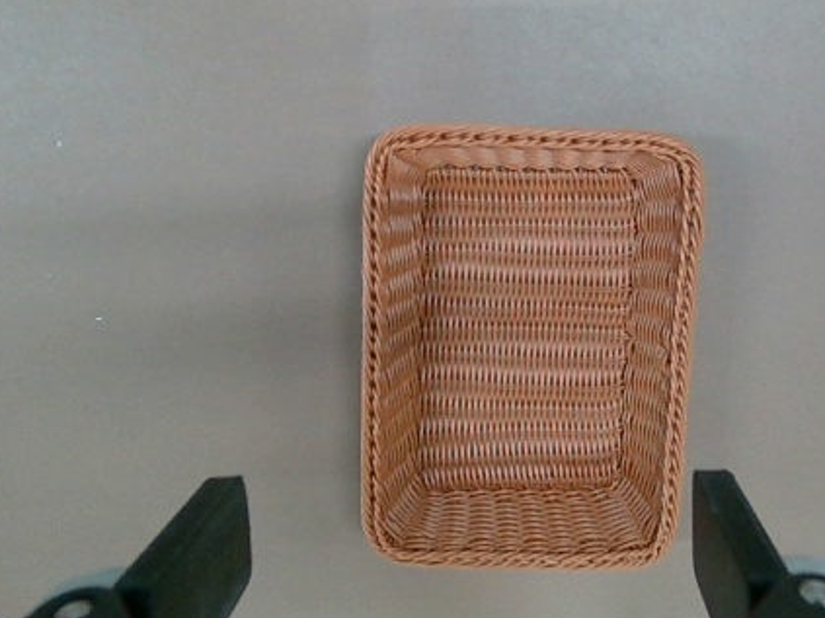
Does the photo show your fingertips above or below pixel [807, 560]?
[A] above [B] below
A
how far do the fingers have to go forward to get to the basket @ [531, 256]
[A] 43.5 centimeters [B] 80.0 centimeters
A
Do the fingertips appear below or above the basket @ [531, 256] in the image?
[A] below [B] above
A
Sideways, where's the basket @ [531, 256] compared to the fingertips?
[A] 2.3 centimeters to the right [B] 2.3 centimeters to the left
A
